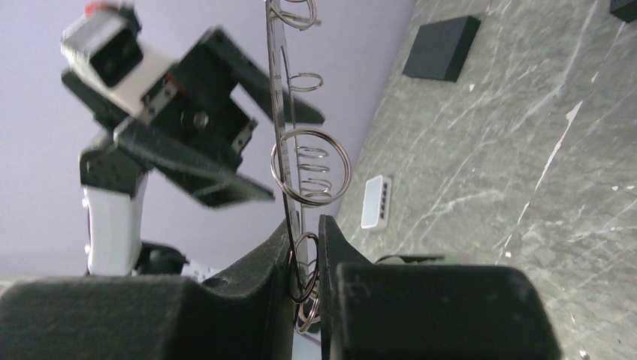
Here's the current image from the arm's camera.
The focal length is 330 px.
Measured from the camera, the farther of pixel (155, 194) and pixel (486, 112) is pixel (155, 194).
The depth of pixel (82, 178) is 35.4 centimeters.
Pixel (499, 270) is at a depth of 3.3 centimeters.
